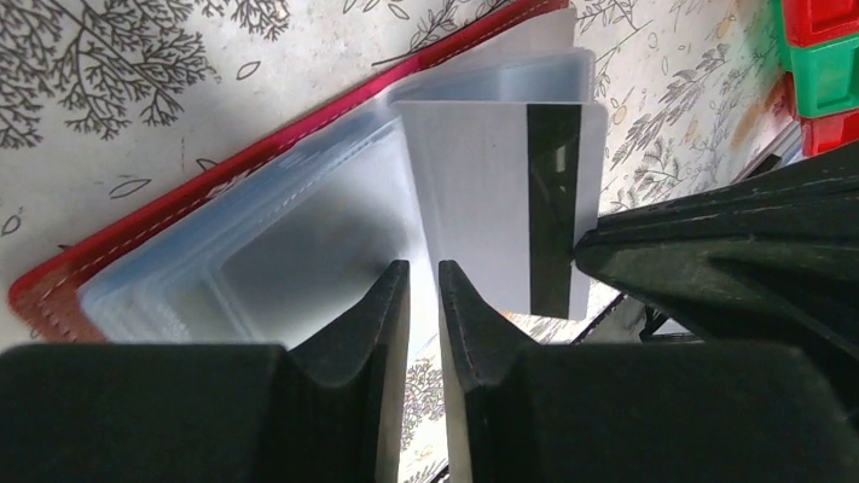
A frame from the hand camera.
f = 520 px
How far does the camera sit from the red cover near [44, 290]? 9.8cm.
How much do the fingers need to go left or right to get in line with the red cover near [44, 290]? 7.2cm left.
